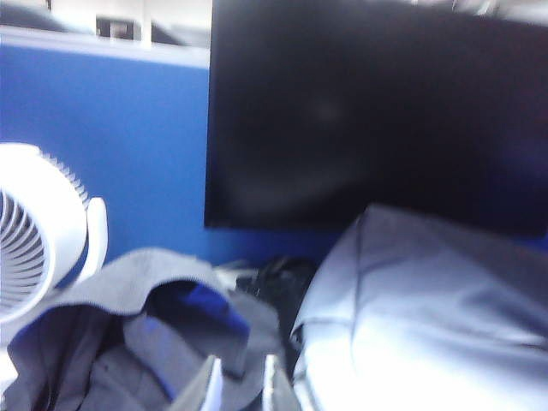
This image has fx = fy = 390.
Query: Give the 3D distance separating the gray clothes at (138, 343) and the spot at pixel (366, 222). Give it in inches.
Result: 13.0 inches.
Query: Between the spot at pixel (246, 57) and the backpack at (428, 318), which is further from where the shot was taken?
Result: The spot at pixel (246, 57).
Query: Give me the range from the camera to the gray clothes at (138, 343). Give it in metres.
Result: 0.350 metres.
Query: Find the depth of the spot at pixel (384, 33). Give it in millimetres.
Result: 535 millimetres.
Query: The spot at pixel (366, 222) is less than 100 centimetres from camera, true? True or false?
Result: True.
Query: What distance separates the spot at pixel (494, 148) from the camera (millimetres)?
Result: 619 millimetres.
